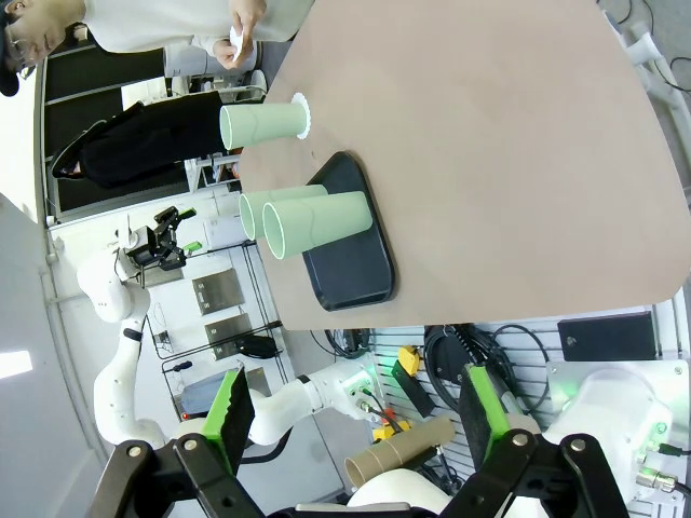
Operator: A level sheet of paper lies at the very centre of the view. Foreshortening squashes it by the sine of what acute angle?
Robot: 27°
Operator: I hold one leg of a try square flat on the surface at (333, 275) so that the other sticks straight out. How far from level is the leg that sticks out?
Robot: 89°
